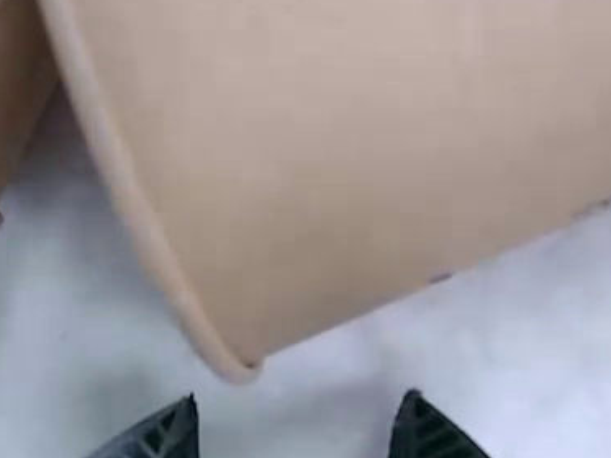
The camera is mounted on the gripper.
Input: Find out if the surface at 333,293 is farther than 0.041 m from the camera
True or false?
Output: True
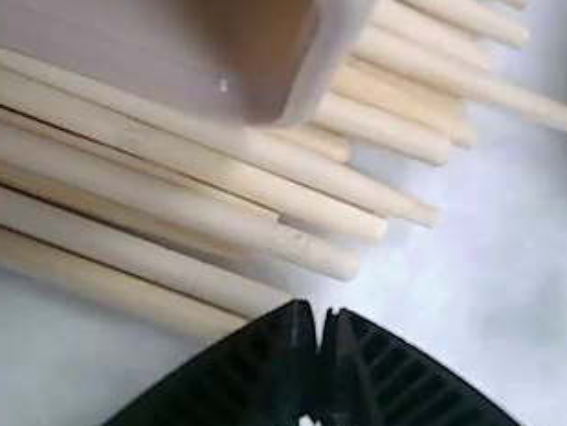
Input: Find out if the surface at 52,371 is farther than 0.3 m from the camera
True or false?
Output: False
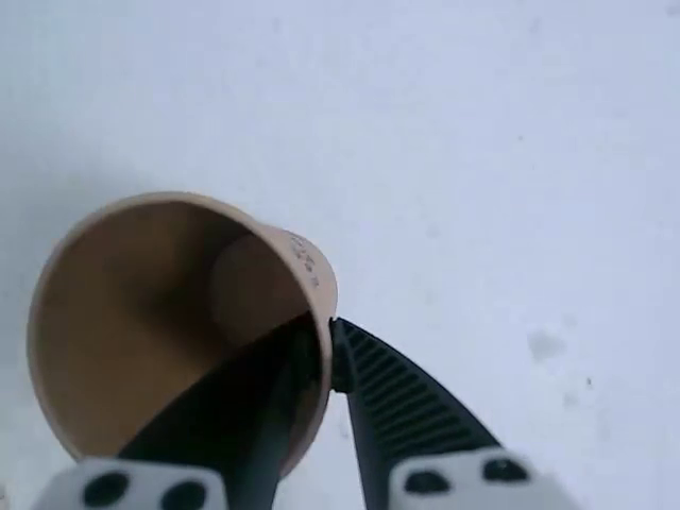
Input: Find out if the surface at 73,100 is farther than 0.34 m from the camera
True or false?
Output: False
